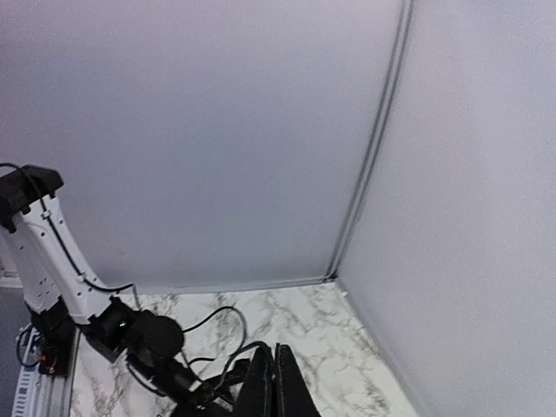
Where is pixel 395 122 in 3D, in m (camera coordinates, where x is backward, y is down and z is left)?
(-0.689, -0.208, -0.313)

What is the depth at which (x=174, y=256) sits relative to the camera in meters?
0.752

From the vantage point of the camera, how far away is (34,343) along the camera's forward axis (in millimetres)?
475

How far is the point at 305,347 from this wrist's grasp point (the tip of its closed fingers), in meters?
0.629

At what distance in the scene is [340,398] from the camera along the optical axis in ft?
1.747

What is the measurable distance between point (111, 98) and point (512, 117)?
29.97 inches

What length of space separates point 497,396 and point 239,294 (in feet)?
2.143

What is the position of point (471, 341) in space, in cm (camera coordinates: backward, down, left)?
(-44.4, 26.0, -38.4)

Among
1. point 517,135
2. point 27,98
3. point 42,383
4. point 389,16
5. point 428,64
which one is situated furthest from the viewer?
point 389,16

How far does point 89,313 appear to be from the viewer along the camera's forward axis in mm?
335

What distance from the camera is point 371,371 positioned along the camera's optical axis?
600 millimetres

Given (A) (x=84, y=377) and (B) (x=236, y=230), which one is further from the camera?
(B) (x=236, y=230)

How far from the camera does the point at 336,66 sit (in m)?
0.637

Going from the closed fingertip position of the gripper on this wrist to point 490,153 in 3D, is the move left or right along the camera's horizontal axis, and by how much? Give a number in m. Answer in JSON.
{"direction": "right", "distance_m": 0.396}

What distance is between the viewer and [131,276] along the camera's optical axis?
725mm

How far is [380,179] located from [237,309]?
49.8cm

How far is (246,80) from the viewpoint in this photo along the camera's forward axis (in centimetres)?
59.8

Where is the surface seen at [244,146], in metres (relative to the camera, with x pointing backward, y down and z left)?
(-0.670, -0.135, 0.060)

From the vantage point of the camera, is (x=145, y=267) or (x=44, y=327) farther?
(x=145, y=267)

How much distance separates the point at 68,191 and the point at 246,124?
44.5cm

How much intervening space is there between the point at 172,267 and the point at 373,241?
21.43 inches

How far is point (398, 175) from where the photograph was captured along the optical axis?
684 millimetres

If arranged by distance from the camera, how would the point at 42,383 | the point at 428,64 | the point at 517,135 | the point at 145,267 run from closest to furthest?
1. the point at 517,135
2. the point at 42,383
3. the point at 428,64
4. the point at 145,267

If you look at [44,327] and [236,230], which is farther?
[236,230]

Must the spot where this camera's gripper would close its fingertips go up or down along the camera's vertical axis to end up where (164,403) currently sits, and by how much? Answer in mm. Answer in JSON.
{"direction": "down", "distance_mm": 326}

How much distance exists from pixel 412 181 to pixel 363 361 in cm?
44.1

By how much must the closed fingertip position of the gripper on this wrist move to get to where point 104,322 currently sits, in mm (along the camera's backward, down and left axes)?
(-253, 108, 229)
